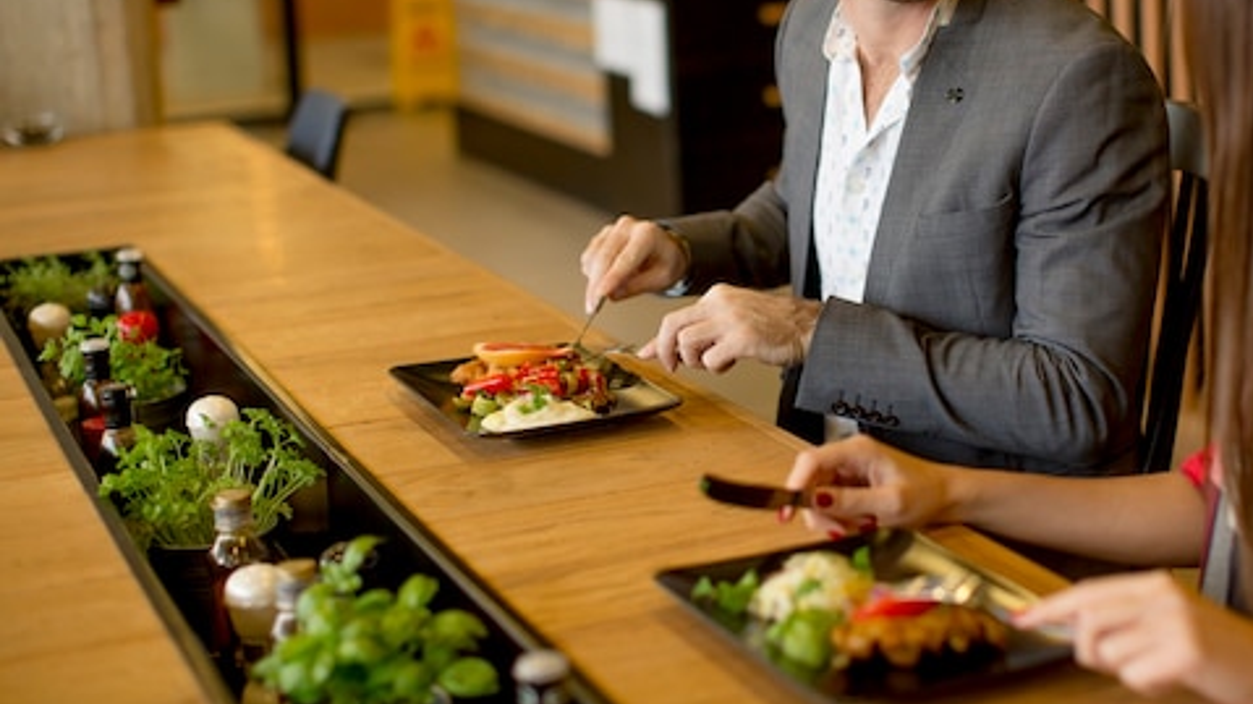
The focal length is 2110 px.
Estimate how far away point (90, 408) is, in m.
2.32
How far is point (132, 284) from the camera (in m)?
2.78
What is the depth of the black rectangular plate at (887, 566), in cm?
154.7
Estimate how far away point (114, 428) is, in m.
2.21
